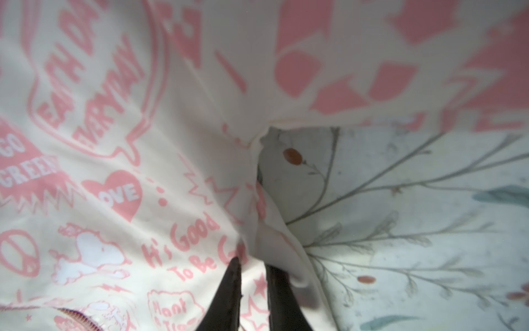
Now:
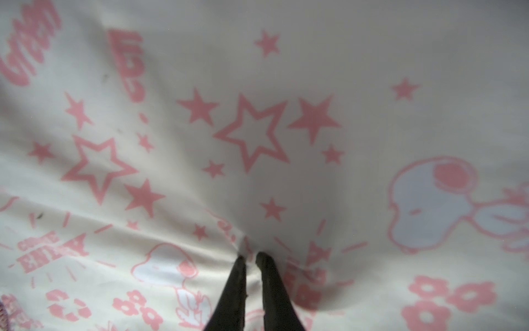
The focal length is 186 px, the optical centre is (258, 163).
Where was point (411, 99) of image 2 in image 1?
out of view
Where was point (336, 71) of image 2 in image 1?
out of view
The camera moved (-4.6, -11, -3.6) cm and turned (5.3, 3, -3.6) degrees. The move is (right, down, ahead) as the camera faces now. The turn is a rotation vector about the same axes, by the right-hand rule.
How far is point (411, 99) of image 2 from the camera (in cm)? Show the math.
Same point in image 1: out of view, so can't triangulate
Depth by eye ~ 5.6 cm
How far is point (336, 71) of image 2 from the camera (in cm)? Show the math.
Same point in image 1: out of view, so can't triangulate
Depth by eye ~ 5.6 cm
